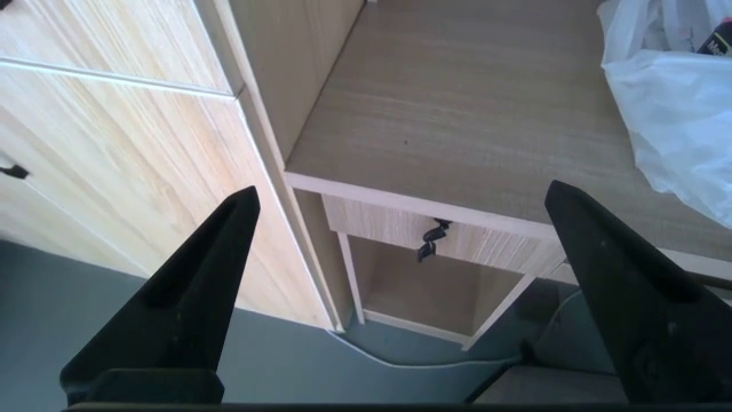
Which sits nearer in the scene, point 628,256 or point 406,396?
point 628,256

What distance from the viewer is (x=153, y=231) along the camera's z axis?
617 mm

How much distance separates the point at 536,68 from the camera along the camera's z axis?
0.478m

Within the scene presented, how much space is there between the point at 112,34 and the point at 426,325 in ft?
2.684

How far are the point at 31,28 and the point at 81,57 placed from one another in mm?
35

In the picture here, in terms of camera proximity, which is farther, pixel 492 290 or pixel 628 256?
pixel 492 290

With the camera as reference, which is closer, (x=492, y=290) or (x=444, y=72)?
(x=444, y=72)

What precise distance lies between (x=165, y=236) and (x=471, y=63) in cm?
54.3

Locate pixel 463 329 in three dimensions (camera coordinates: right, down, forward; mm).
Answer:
(233, 271, 898)

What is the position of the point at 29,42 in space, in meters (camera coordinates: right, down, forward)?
(-0.279, -0.143, 0.306)

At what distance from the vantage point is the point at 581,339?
3.209 ft

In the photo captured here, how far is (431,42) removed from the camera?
50.8cm

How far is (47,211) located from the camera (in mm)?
662

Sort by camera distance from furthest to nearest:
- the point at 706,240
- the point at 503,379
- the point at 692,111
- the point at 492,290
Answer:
1. the point at 503,379
2. the point at 492,290
3. the point at 706,240
4. the point at 692,111

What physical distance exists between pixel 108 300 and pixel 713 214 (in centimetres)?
135.3

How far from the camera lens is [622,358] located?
92 millimetres

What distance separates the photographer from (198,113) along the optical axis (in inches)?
13.00

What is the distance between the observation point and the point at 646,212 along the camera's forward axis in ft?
1.196

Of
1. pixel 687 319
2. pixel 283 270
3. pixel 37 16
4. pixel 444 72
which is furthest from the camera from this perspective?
pixel 283 270

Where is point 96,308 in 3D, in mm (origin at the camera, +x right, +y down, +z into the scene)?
(-796, 272, 1096)

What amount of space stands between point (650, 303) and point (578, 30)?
1.855 feet

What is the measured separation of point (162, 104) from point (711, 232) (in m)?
0.521

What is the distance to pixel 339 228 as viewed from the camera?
517mm
